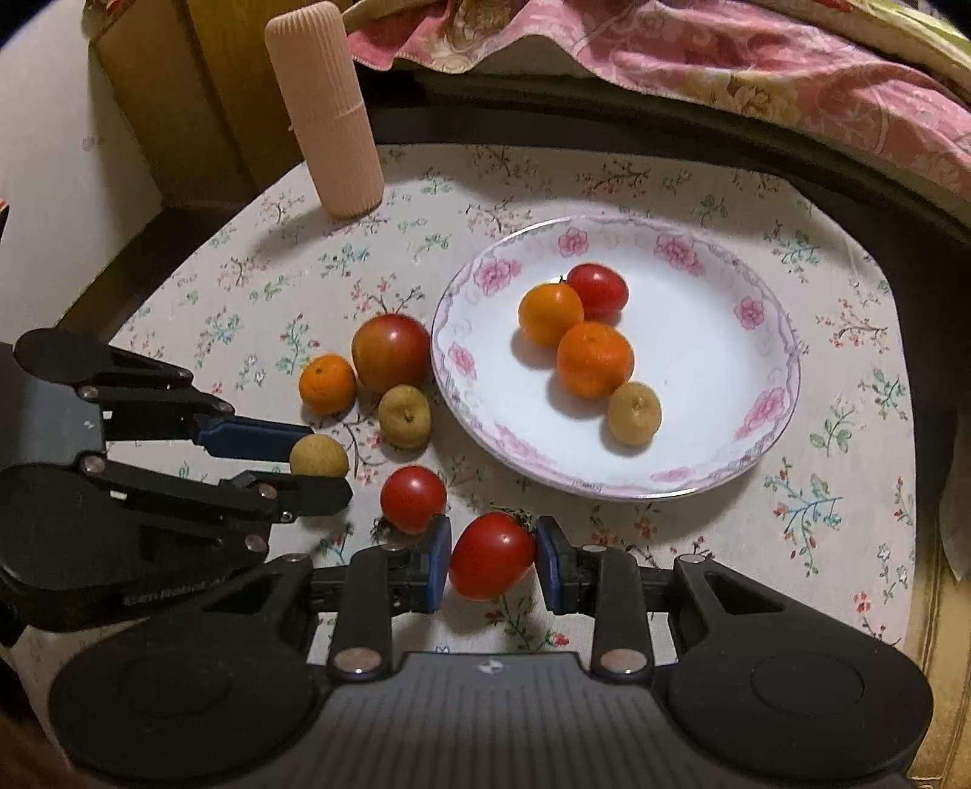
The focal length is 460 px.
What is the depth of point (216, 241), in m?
0.366
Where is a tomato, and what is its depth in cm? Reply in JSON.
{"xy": [490, 553], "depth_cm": 13.4}
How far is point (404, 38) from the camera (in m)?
0.303
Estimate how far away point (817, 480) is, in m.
0.183
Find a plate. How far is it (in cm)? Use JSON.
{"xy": [716, 467], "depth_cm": 16.8}
